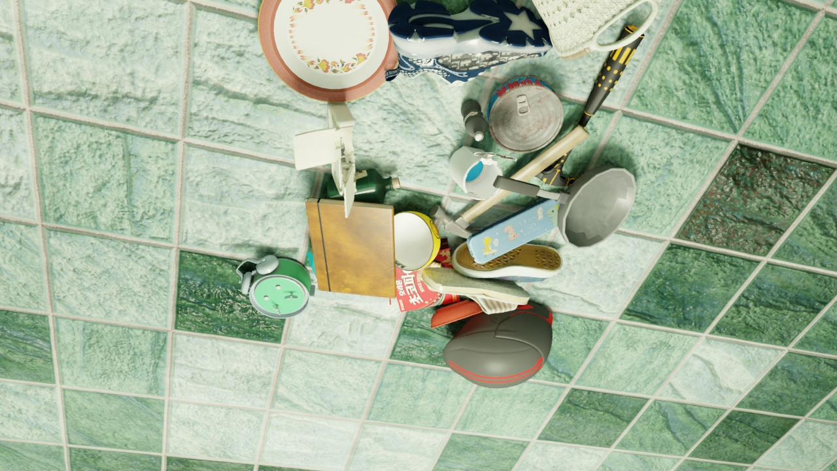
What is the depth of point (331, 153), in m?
0.96
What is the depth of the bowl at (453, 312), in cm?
132.3
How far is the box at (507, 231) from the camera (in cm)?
118.0
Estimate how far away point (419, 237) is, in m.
1.15
